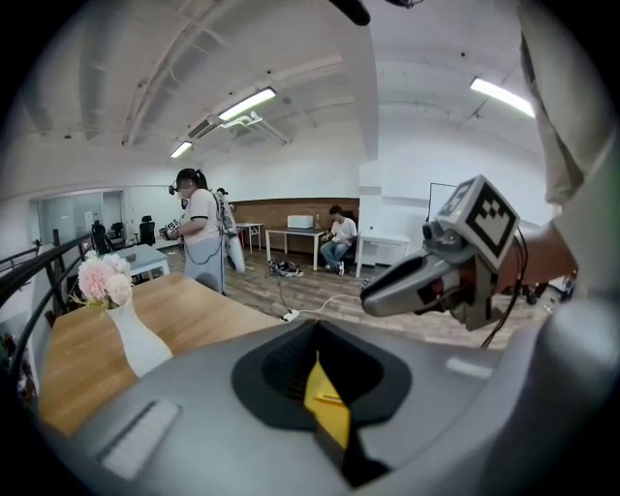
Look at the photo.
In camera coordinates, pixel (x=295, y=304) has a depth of 1.7 meters.
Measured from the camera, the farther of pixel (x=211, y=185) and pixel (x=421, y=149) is pixel (x=211, y=185).
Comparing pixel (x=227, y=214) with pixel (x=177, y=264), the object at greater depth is pixel (x=177, y=264).
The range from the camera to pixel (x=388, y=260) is 2.9 meters.
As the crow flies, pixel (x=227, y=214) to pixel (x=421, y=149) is 3.4 meters.
